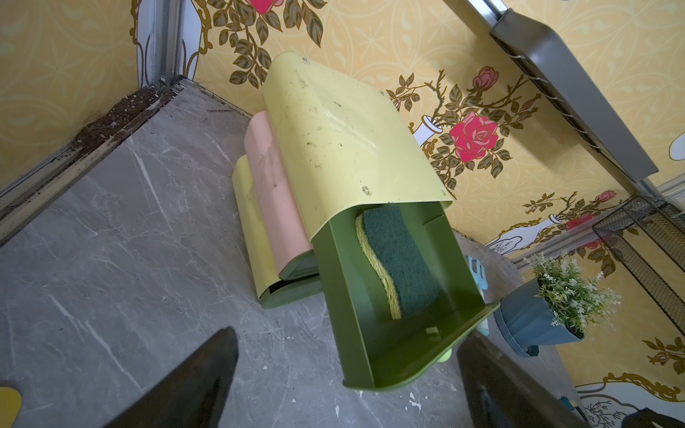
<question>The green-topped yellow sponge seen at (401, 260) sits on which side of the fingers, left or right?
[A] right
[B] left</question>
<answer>A</answer>
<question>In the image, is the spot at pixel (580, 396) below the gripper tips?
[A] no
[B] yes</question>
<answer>B</answer>
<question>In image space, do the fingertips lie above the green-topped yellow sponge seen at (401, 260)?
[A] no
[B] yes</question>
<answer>A</answer>
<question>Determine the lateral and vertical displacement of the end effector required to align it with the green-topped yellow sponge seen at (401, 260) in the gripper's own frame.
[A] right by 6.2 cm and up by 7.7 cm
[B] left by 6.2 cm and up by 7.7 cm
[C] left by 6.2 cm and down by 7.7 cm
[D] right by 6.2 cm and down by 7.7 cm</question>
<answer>D</answer>
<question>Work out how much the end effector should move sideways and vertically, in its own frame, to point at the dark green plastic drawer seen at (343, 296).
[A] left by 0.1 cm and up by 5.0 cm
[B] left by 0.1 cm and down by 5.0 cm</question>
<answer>B</answer>
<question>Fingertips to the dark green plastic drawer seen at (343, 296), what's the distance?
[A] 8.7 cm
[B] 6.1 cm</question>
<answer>A</answer>
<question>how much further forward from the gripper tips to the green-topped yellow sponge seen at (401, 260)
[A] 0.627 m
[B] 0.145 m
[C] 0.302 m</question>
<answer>B</answer>
